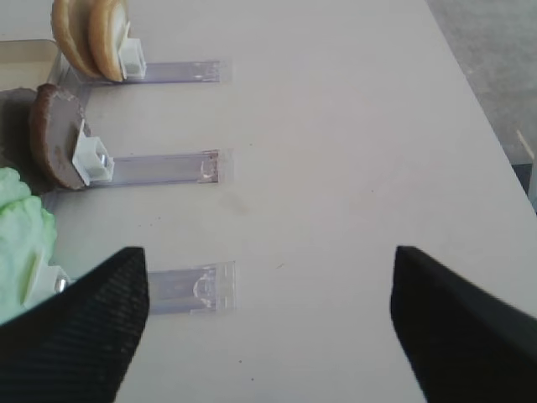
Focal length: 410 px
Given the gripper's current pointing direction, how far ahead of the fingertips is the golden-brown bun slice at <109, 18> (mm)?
Around 271 mm
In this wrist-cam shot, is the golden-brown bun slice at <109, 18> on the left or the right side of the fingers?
Left
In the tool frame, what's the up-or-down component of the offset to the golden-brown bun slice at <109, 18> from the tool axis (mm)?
73 mm up
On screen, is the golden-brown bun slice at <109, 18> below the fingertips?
No
